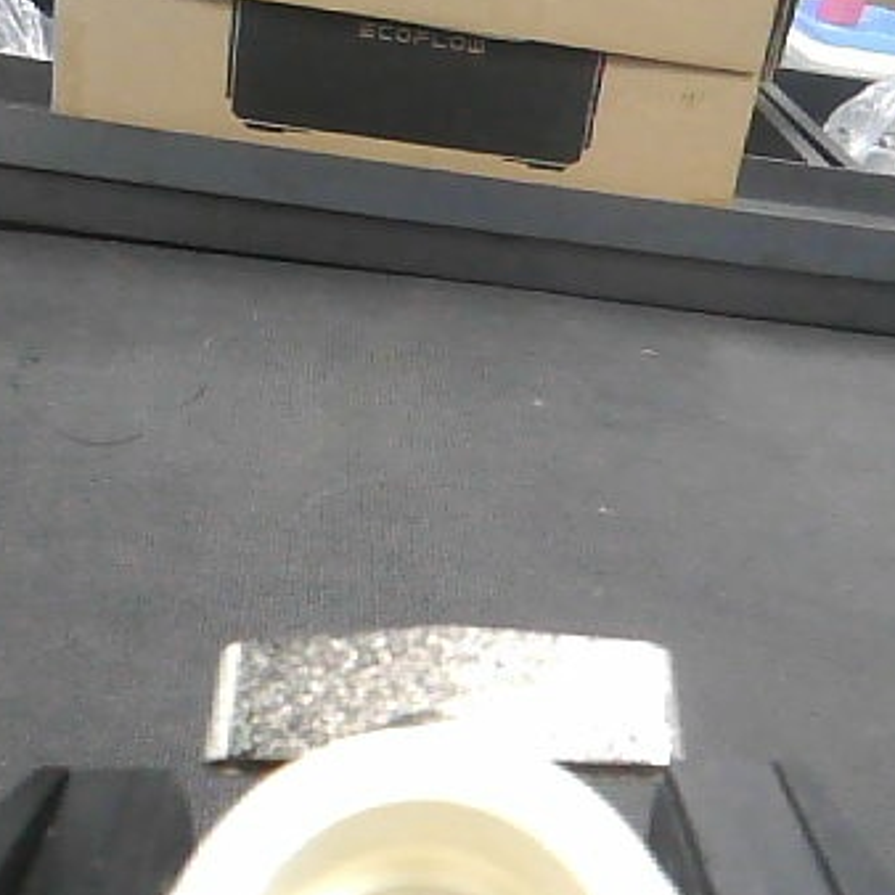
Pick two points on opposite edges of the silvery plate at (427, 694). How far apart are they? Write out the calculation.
True size ≈ 4.7 cm
Endpoints: (216, 692), (674, 697)
Apparent size = √((674 - 216)² + (697 - 692)²) = 458 px
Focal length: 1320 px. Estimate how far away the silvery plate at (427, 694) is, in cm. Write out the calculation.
Depth = focal length × true size / apparent size = 1320 × 4.7 / 458 = 13.5 cm
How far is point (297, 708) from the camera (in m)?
0.128
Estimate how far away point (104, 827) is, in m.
0.101
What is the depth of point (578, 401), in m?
0.804
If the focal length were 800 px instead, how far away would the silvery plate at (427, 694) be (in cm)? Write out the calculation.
Depth = focal length × true size / apparent size = 800 × 4.7 / 458 = 8.2 cm
